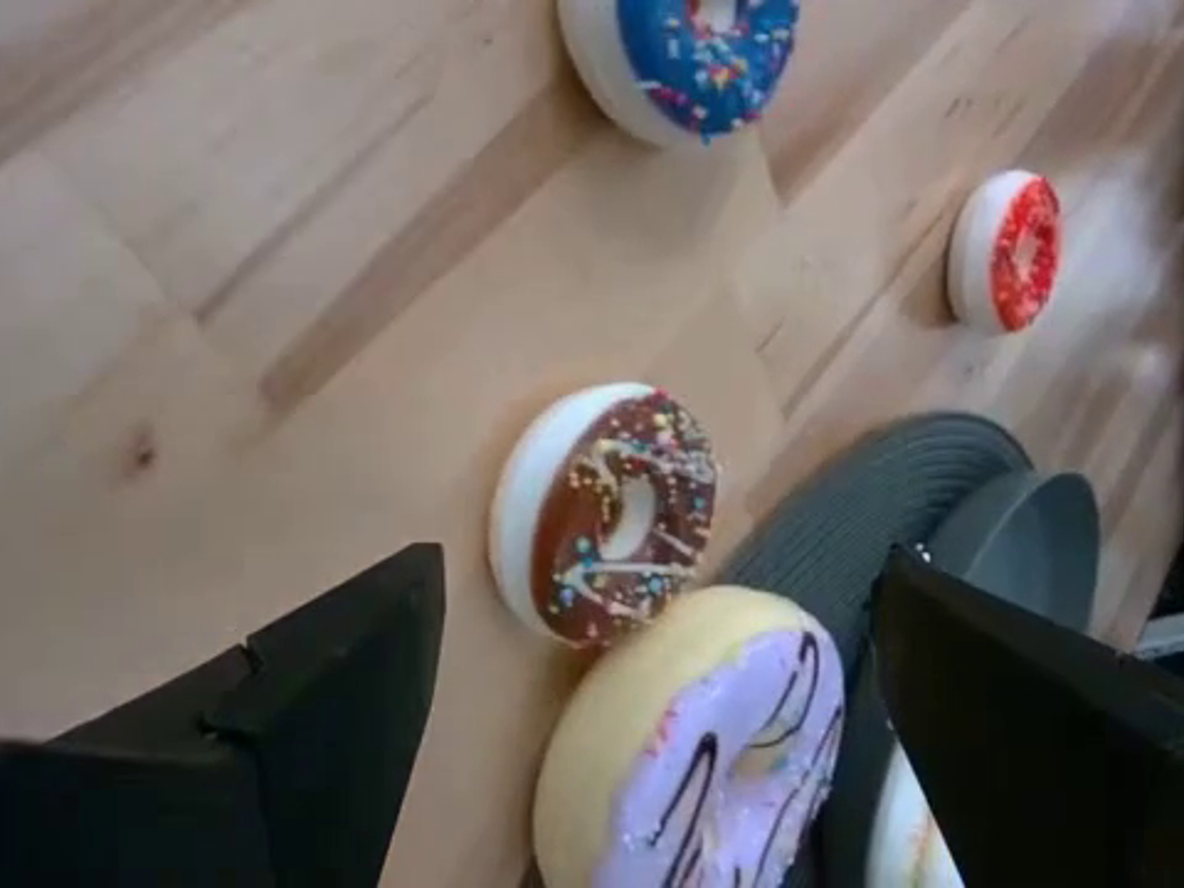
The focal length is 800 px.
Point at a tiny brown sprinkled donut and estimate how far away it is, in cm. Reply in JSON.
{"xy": [605, 494], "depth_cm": 13.5}
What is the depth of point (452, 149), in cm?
12.1
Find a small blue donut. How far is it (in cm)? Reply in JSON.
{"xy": [709, 70], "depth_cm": 12.5}
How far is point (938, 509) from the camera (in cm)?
26.8
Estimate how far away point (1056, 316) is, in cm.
31.7
